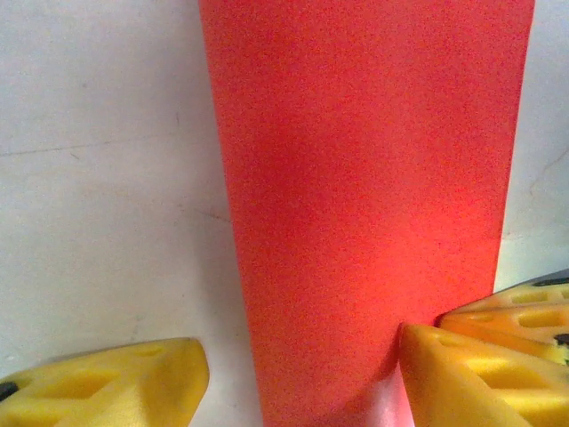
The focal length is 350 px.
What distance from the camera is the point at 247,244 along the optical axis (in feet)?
0.271

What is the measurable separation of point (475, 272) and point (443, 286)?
0.013m

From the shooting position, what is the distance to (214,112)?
0.236 ft

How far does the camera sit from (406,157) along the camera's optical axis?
0.298ft

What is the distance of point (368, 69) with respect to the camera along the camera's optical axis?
0.079 m

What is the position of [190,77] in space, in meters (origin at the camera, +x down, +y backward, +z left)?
(-0.027, -0.068, 0.019)

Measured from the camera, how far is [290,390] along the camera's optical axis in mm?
101

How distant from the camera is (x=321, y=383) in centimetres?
10.3

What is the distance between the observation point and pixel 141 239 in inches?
2.96

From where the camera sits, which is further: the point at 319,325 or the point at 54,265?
the point at 319,325

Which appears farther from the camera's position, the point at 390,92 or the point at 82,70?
the point at 390,92

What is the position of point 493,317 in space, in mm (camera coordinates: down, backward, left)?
(31, -102, -62)

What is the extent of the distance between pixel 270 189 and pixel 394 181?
0.034m

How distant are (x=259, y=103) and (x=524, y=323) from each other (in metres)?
0.095

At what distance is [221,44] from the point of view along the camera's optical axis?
6.7 centimetres

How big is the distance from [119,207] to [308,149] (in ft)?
0.138

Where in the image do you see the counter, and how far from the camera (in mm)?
(98, 178), 69 mm

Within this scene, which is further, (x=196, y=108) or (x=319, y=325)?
(x=319, y=325)
